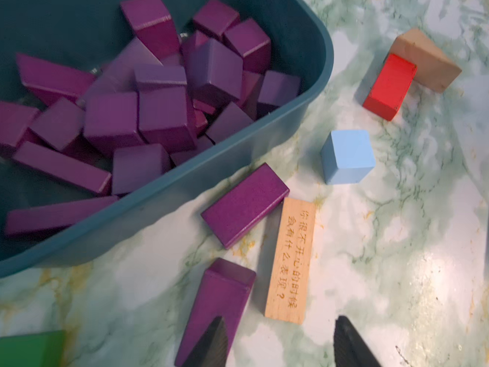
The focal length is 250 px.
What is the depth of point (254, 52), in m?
0.207
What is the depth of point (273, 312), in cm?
15.6
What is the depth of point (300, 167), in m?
0.209
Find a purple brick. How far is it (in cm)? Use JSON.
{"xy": [255, 197], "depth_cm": 18.2}
